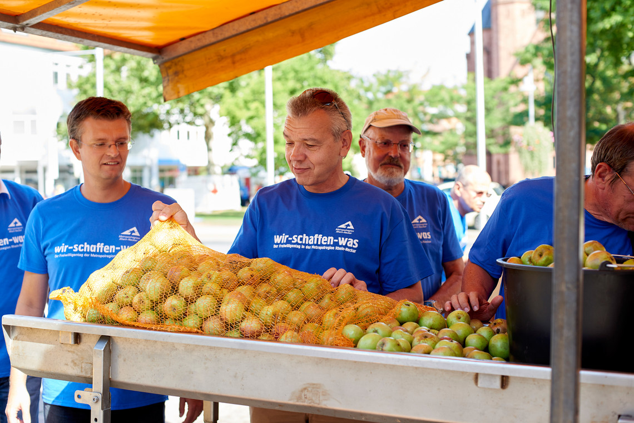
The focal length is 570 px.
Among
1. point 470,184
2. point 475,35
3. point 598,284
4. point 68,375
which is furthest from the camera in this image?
point 475,35

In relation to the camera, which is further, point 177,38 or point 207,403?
point 177,38

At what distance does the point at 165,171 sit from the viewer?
4606cm

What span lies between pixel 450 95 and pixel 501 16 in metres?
23.2

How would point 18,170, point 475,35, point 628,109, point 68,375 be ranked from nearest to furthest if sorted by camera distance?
point 68,375 → point 475,35 → point 628,109 → point 18,170

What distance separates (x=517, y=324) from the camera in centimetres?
180

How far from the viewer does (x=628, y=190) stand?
2.47m

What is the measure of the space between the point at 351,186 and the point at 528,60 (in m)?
27.9

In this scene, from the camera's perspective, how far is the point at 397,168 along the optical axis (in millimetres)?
4180

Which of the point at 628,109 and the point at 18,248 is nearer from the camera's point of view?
the point at 18,248

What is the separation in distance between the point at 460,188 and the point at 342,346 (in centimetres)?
411

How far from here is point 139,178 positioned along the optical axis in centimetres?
4462

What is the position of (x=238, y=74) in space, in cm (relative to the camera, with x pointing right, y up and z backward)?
(-55, 96, -399)

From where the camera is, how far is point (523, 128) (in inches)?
1506

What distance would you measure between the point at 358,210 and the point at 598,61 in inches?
662

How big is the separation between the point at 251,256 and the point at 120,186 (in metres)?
0.86

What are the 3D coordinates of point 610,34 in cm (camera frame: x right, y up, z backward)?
(695, 418, -1343)

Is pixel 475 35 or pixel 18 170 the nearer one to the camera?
pixel 475 35

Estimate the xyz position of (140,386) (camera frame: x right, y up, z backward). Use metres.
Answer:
(-0.63, -0.63, -2.04)

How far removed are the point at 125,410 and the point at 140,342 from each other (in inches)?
43.2

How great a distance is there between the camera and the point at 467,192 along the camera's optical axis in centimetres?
562

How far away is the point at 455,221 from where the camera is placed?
4.85 meters

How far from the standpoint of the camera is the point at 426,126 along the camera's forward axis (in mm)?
40281
